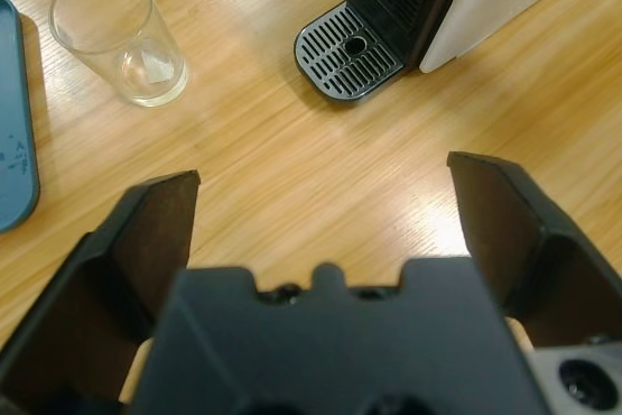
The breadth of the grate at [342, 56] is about 82 millimeters.
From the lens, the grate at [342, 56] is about 292 millimeters away.
